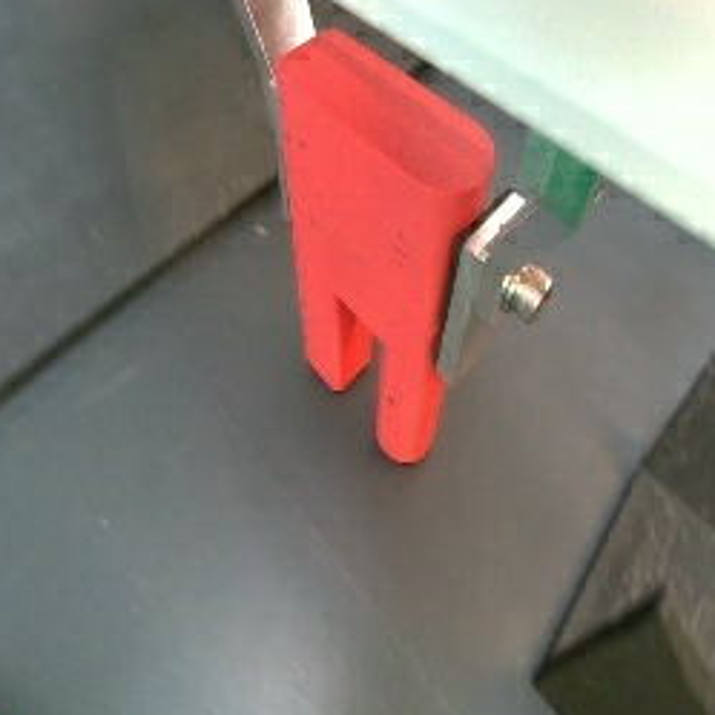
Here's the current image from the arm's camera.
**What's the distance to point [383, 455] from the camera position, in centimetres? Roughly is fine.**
18 centimetres.

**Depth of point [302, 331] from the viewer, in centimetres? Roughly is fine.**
21 centimetres.

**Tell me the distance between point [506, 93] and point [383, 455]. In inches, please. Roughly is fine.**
5 inches.

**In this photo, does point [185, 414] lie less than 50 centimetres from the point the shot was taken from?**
Yes.

